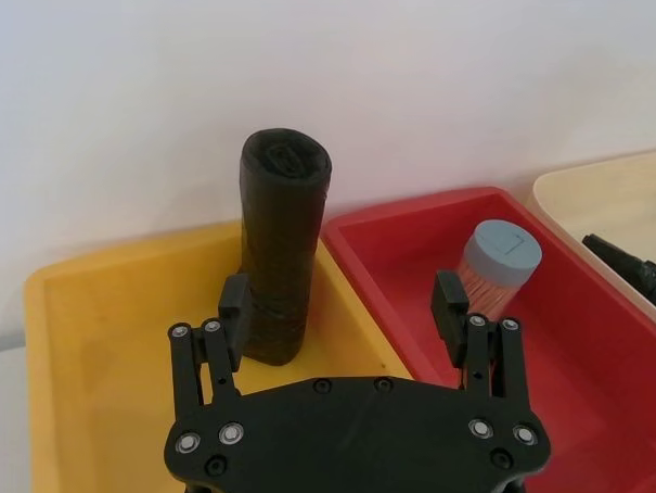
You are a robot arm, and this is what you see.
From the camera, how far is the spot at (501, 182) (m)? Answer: The depth is 0.411 metres.
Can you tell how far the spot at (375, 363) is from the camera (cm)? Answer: Somewhere near 25.1 centimetres.
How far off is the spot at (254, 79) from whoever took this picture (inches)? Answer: Its depth is about 9.5 inches.
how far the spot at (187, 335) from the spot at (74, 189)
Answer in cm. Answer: roughly 15.1 centimetres
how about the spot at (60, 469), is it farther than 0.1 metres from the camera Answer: Yep
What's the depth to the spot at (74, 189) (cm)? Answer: Approximately 24.5 centimetres.
